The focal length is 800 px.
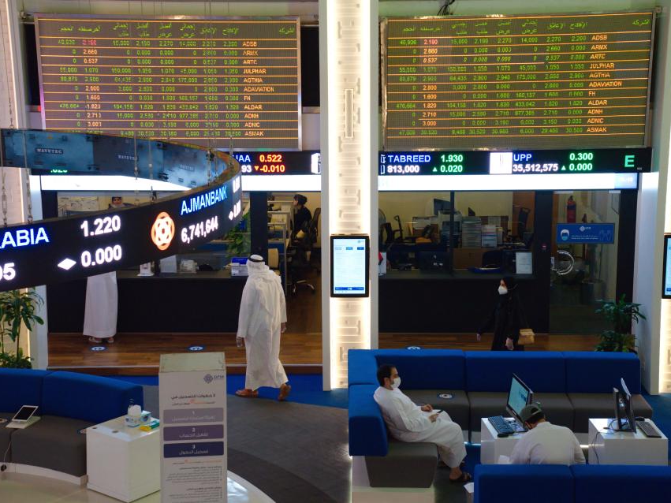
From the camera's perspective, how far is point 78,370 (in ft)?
31.9

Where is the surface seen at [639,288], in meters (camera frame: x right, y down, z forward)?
(3.63, 0.44, 9.64)

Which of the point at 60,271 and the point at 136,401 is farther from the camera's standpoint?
the point at 136,401

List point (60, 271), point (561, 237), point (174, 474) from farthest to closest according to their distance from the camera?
1. point (561, 237)
2. point (174, 474)
3. point (60, 271)

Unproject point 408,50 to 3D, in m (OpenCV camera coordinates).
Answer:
(0.86, -2.36, 9.44)

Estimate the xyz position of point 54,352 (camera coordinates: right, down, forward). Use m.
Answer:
(-3.66, 1.32, 10.39)

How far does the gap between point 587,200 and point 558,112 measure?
77.8 inches

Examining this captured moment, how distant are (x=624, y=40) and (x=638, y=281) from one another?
2.83 meters

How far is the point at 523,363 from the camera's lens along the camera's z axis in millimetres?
8053

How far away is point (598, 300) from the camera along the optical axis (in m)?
11.1

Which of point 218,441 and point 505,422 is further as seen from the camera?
point 505,422

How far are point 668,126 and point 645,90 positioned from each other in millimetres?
602

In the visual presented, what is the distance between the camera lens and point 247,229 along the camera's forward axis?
1150 centimetres

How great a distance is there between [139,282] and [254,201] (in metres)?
2.02

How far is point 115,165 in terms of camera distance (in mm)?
6890

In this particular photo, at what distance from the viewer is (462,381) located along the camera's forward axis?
813cm

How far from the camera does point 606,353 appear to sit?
26.8ft

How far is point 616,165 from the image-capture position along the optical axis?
954cm

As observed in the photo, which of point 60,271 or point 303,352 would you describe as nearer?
point 60,271

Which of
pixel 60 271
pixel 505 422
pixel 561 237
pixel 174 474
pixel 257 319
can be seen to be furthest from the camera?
pixel 561 237

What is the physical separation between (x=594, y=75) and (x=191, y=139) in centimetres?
486

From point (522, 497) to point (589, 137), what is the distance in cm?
538

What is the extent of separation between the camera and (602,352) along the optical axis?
8.17 metres
